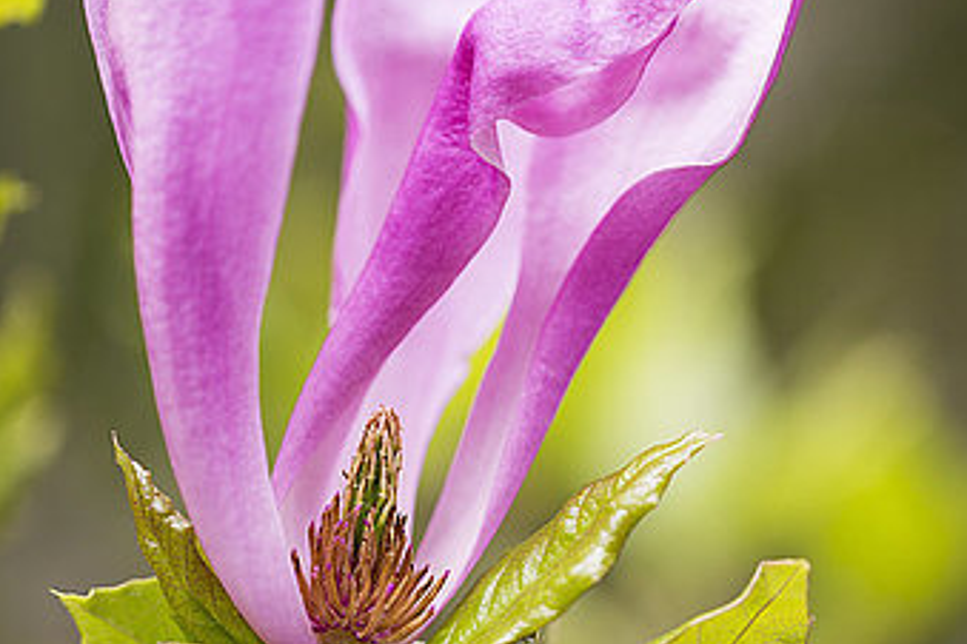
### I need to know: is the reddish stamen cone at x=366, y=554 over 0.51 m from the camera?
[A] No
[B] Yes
[A]

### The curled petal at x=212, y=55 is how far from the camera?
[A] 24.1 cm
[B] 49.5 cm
[A]

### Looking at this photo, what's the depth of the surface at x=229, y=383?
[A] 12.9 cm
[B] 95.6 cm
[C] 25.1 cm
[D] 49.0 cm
[C]

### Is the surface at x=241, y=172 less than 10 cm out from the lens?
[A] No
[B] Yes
[A]

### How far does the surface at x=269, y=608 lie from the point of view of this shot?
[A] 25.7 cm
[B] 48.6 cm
[A]

